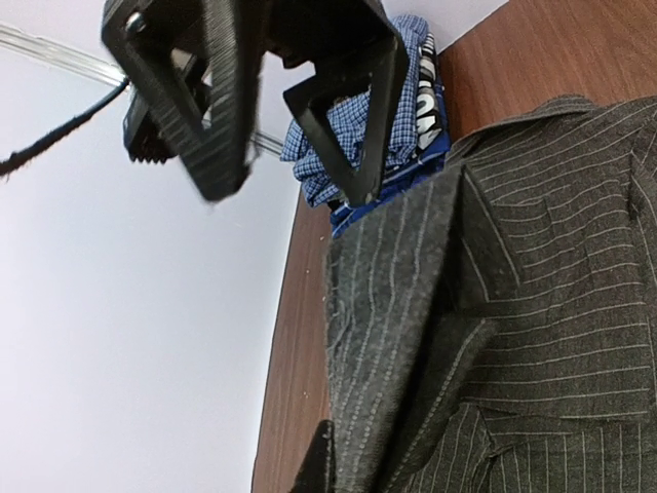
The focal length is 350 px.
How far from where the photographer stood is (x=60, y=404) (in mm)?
390

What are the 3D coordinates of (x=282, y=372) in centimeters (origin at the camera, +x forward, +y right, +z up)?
(52.4, -8.6, -18.3)

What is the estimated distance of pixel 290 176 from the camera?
0.76 meters

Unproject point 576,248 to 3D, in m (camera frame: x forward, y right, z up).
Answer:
(0.193, 0.160, 0.006)

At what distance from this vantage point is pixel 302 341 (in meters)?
0.51

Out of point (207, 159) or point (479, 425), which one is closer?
point (207, 159)

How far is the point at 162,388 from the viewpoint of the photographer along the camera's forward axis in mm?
491

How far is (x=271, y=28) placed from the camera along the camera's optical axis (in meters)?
0.12

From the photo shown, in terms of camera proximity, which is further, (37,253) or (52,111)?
(52,111)

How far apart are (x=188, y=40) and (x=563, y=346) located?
24.8 cm

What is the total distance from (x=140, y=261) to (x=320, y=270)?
31.9 centimetres

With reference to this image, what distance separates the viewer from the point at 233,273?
2.041ft

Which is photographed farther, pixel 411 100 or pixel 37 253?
pixel 37 253

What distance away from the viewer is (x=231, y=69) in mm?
68

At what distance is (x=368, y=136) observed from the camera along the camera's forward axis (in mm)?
145

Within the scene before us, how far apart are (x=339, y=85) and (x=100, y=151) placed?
0.61m

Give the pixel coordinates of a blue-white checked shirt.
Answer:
[306, 159]

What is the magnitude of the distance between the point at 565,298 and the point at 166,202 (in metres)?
0.63
